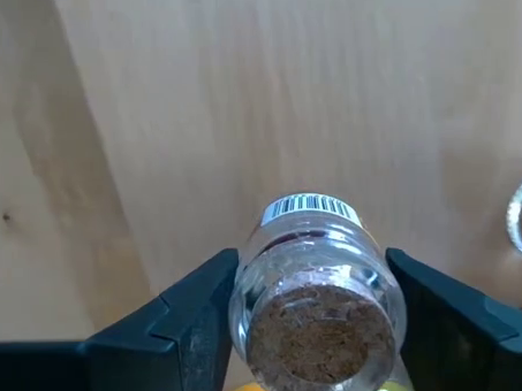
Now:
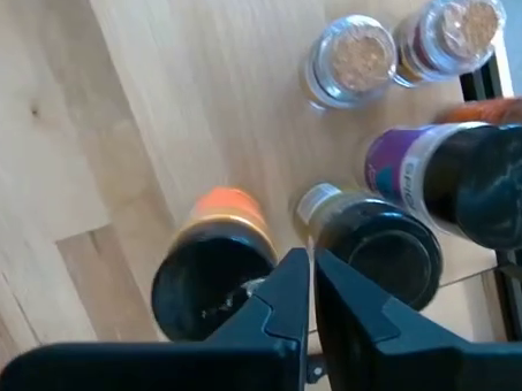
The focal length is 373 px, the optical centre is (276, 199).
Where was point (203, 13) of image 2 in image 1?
[262, 140]
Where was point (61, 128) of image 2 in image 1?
[42, 239]
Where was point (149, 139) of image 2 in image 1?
hidden
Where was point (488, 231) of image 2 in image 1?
moved
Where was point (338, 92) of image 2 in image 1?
hidden
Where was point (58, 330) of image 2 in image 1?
out of view
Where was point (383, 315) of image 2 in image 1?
on the gripper
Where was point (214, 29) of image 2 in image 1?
[277, 164]
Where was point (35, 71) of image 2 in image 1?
[7, 164]
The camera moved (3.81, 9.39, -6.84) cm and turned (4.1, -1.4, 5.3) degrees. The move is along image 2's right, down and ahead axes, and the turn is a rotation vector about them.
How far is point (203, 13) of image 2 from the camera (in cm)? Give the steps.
In image 1: (262, 140)
Lens distortion: small
With the camera's turn undone = (262, 140) rotated by (-4.1, 1.4, -5.3) degrees = (267, 168)
Parallax in y = 168 − 13 = 155 px
Pixels from centre = 168 − 199 = -31 px
Depth = (focal length × move down − pixels from centre × move ahead) / parallax = (373 × 9.39 − (-31) × (-6.84)) / 155 = (3502.47 − 212.04) / 155 = 3290.43 / 155 = 21.2 cm
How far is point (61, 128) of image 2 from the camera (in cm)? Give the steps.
In image 1: (42, 239)
Lens distortion: small
With the camera's turn undone = (42, 239) rotated by (-4.1, 1.4, -5.3) degrees = (58, 287)
Parallax in y = 287 − 128 = 159 px
Pixels from centre = 287 − 199 = 88 px
Depth = (focal length × move down − pixels from centre × move ahead) / parallax = (373 × 9.39 − 88 × (-6.84)) / 159 = (3502.47 − (-601.92)) / 159 = 4104.39 / 159 = 25.8 cm
